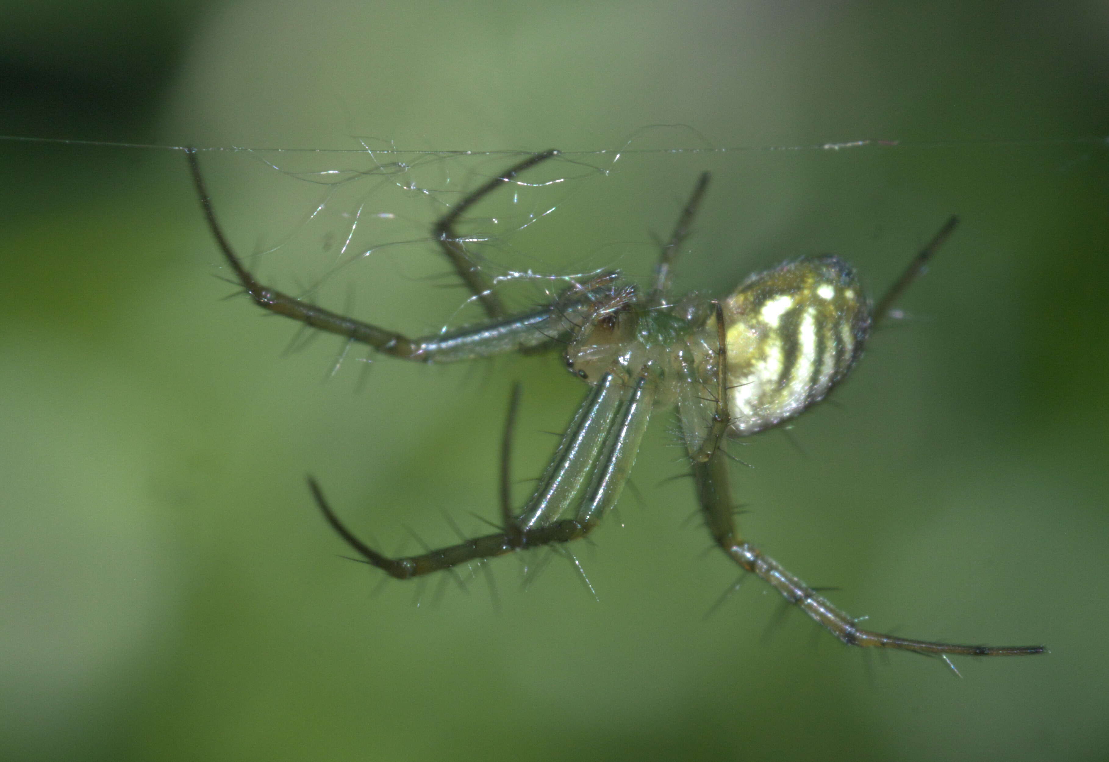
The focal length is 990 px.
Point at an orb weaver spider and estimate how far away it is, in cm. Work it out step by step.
Position in the image: (632, 382)
Edge pixels: (240, 282), (1038, 648)
Span in the image = sqrt((1038 - 240)^2 + (648 - 282)^2) = 878 px
Actual span ≈ 1.6 cm
Distance from the camera = focal length * actual span / span in the image = 990 * 1.6 / 878 = 1.8 cm
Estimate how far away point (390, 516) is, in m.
0.02
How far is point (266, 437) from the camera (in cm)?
2.3
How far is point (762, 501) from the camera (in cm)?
2.4
